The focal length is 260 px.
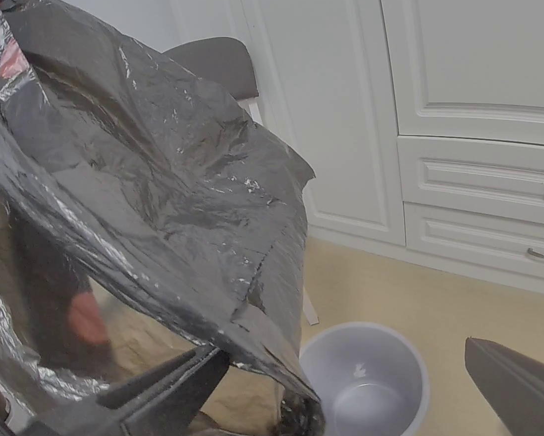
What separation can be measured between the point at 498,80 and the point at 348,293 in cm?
69.2

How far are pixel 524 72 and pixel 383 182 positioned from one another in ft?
1.40

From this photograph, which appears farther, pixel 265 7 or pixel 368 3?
pixel 265 7

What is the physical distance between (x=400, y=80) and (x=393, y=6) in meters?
0.15

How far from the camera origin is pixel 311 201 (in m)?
0.91

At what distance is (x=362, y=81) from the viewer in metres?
0.52

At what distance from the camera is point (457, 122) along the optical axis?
0.42m

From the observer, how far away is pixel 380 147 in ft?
1.93

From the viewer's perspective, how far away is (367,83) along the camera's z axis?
519 millimetres

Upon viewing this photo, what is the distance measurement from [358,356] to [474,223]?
427mm

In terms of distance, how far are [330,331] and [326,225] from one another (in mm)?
553

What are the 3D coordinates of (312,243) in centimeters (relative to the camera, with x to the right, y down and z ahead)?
(16.1, 10.2, 103.6)

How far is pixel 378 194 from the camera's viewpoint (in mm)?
681

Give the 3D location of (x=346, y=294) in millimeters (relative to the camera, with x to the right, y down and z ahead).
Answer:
(225, 242, 766)

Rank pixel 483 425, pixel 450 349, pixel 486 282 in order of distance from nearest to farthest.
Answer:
1. pixel 483 425
2. pixel 450 349
3. pixel 486 282

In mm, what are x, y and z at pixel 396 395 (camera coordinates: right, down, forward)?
(251, 395, 450)

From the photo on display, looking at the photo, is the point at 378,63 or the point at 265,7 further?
the point at 265,7

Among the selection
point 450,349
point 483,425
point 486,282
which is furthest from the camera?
point 486,282

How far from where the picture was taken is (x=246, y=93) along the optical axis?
73.0 cm

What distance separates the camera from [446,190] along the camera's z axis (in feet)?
1.68

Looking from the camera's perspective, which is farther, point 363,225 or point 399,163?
point 363,225

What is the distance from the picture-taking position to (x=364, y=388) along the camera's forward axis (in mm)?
499

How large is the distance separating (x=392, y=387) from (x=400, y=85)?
2.169 feet
